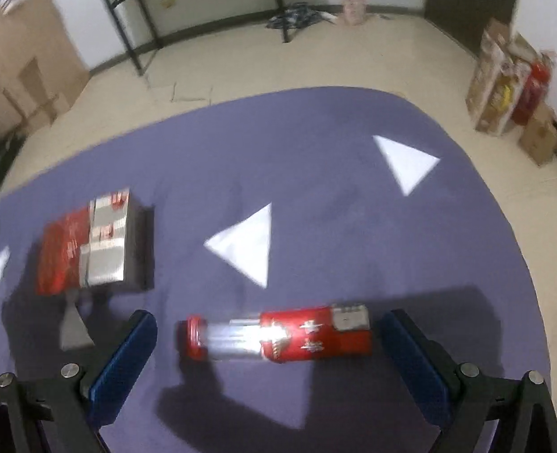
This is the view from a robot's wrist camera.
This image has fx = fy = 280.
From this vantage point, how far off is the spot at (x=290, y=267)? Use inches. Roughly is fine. Roughly 8in.
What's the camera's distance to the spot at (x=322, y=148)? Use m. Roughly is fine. Roughly 0.24m.
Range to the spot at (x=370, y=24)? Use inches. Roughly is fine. Roughly 49in.
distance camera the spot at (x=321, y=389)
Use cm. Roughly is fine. Roughly 15cm.
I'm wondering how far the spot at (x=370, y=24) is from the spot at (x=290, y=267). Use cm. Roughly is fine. Roughly 168cm.
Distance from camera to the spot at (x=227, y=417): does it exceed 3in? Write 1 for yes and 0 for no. 1
